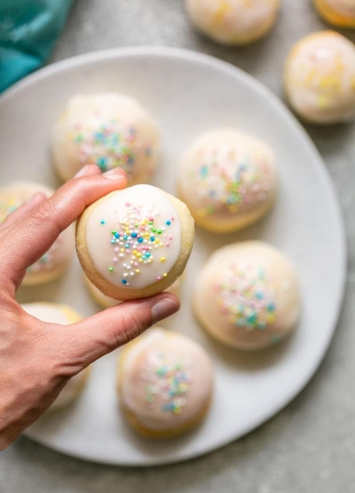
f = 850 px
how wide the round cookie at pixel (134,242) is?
About 2.2 in.

